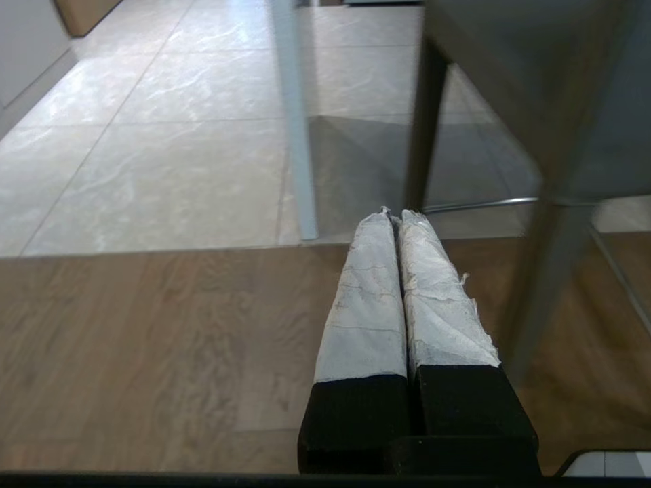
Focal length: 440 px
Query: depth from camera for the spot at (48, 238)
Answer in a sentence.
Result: Its depth is about 110.5 centimetres.
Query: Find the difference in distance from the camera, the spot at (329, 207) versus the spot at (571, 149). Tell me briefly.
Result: Looks like 84.1 centimetres.
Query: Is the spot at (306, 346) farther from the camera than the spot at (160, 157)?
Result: no
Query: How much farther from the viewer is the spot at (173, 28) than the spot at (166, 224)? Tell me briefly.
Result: Around 99.8 centimetres, I think.
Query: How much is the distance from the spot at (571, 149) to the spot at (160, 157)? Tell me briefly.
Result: About 123.8 centimetres.
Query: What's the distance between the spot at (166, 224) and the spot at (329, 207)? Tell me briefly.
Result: About 40.6 centimetres.
